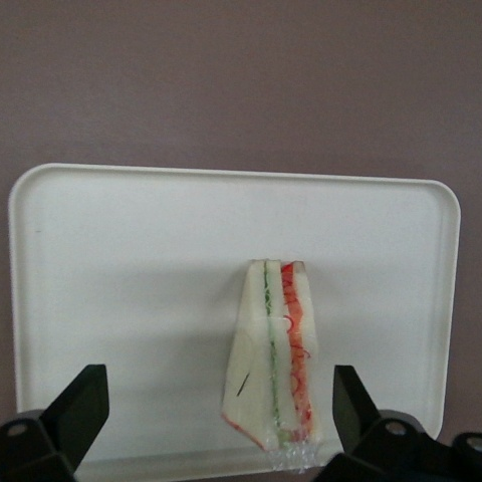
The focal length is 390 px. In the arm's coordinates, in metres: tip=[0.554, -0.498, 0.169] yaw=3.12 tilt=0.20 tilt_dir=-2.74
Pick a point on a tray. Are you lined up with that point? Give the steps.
Tray: pixel (131, 261)
Spot straight below the gripper: (200, 294)
Offset right in the image ≈ -0.055 m
Offset up in the image ≈ 0.029 m
Image right, in the arm's axes = (cos(yaw), sin(yaw)) = (cos(3.12), sin(3.12)) = (-1.000, 0.022)
Image up, in the arm's axes = (-sin(yaw), cos(yaw)) = (-0.022, -1.000)
Move = offset right × image right + offset up × image up = -0.055 × (-1.000, 0.022) + 0.029 × (-0.022, -1.000) = (0.054, -0.030) m
New position = tip + move = (0.554, -0.498) + (0.054, -0.030) = (0.608, -0.528) m
Length of the move = √(0.054² + (-0.030)²) = 0.062 m
Lined up (within 0.02 m)? 0.062 ≥ 0.02, so no
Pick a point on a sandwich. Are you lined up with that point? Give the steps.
Sandwich: pixel (274, 372)
Spot straight below the gripper: (200, 294)
Offset right in the image ≈ 0.049 m
Offset up in the image ≈ -0.050 m
Image right, in the arm's axes = (cos(yaw), sin(yaw)) = (cos(3.12), sin(3.12)) = (-1.000, 0.022)
Image up, in the arm's axes = (-sin(yaw), cos(yaw)) = (-0.022, -1.000)
Move = offset right × image right + offset up × image up = 0.049 × (-1.000, 0.022) + (-0.050) × (-0.022, -1.000) = (-0.048, 0.051) m
New position = tip + move = (0.554, -0.498) + (-0.048, 0.051) = (0.506, -0.447) m
Length of the move = √((-0.048)² + 0.051²) = 0.070 m
Lined up (within 0.02 m)? 0.070 ≥ 0.02, so no
